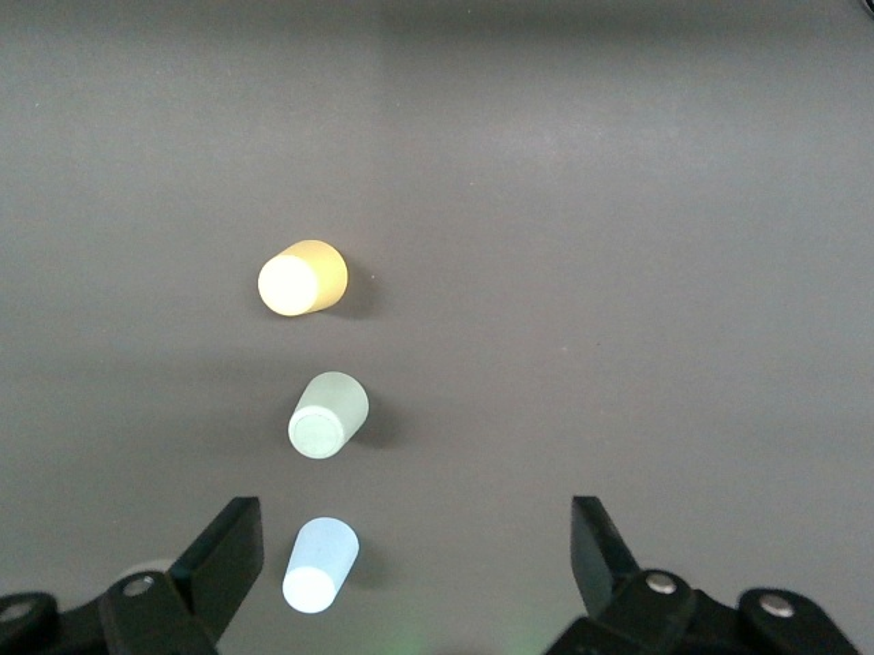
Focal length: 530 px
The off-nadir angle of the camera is 13°.
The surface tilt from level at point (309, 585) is 7°.
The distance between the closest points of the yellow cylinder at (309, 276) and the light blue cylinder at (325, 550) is 10 in.
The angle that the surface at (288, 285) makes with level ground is 5°.
